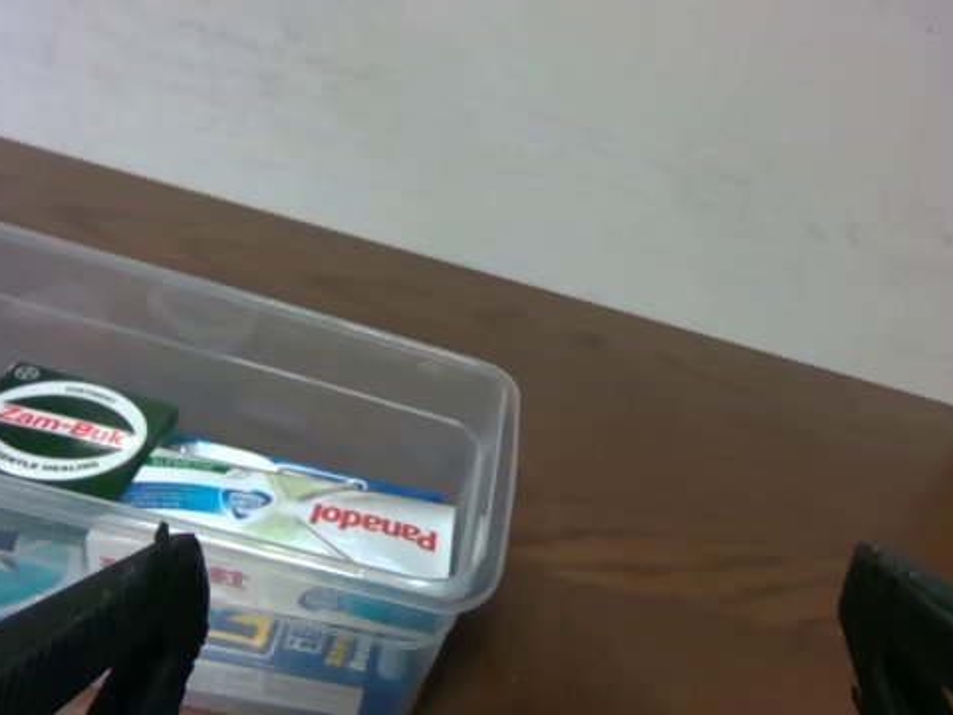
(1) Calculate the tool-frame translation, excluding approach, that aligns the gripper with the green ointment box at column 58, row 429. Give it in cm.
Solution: left 17.3 cm / down 5.3 cm
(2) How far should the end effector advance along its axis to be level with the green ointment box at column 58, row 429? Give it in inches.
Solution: 5.2 in
